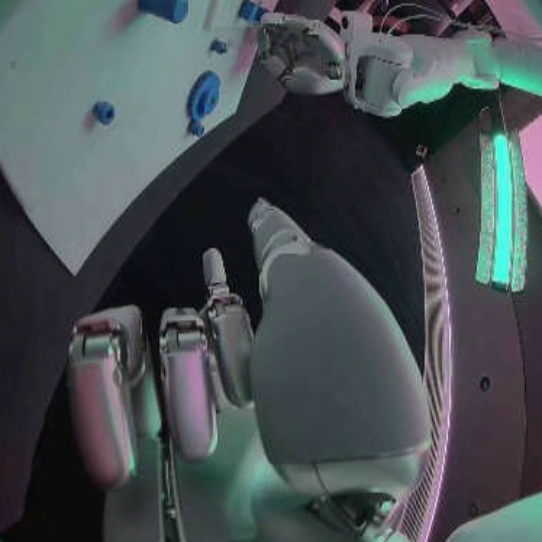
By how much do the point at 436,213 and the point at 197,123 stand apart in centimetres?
229.5

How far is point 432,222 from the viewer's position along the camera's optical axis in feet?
5.252

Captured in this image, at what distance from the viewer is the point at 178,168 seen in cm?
31.6

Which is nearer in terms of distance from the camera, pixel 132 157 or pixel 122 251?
pixel 132 157

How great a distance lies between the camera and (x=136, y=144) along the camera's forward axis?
17.4 centimetres

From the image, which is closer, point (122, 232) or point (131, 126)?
point (131, 126)

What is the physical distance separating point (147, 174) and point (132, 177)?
1.16 inches

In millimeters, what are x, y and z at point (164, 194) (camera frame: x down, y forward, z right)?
(-114, 317, -193)

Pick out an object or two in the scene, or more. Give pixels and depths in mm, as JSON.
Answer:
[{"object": "blue disc", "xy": [202, 94], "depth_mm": 217}]

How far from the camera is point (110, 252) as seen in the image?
9.19 inches

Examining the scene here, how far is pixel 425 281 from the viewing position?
141.6 cm

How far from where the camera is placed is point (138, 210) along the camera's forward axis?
0.259 meters

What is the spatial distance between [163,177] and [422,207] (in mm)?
2468

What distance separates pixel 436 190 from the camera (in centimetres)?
169.5

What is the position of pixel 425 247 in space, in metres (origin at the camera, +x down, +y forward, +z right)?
(-0.215, 1.565, 1.508)

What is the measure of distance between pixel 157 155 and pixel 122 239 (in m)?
0.118

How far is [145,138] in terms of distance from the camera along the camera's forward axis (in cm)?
18.3
